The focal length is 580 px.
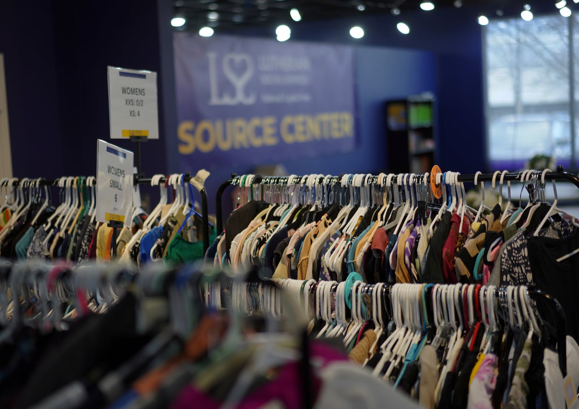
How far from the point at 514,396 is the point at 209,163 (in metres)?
5.12

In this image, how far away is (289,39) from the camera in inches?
478

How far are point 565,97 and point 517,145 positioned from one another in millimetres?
1129

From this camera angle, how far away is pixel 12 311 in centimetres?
218

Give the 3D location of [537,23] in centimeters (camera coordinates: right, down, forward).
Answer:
(438, -320, 1026)

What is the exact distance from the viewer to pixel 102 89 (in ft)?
15.3

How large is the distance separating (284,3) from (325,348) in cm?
974

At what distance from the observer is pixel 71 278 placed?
1.15m

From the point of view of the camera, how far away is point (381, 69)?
373 inches

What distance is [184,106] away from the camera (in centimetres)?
585

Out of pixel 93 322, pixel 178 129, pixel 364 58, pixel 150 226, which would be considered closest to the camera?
pixel 93 322

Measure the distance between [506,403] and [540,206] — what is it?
0.91 metres

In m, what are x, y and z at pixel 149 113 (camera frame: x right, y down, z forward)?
(-0.72, -0.47, 2.99)

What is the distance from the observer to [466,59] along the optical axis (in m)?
10.9

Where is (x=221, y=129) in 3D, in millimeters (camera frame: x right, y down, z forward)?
(-746, -826, 6387)

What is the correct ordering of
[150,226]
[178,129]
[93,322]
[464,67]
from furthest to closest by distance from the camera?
1. [464,67]
2. [178,129]
3. [150,226]
4. [93,322]

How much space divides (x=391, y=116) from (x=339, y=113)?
156cm

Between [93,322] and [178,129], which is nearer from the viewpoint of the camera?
[93,322]

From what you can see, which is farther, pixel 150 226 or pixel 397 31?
pixel 397 31

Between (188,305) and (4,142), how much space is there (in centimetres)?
376

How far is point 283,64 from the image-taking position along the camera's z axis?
7371 millimetres

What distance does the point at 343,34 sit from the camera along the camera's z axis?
38.9 ft
